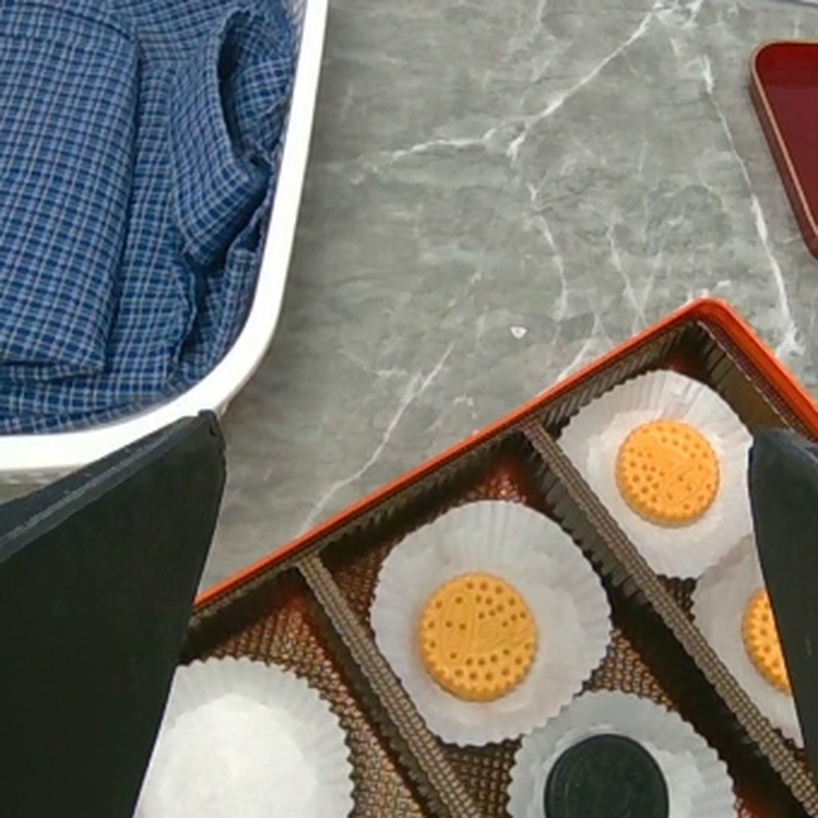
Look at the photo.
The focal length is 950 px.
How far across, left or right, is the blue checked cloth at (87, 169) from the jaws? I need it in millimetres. Around 185 mm to the left.
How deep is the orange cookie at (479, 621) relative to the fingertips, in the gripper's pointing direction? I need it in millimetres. 68 mm forward.
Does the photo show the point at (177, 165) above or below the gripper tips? The point at (177, 165) appears above the gripper tips in the photo.
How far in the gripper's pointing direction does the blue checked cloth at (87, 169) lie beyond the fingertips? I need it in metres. It's 0.229 m.
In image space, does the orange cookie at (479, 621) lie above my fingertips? No.
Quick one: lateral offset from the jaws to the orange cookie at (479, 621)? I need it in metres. It's 0.011 m to the left.
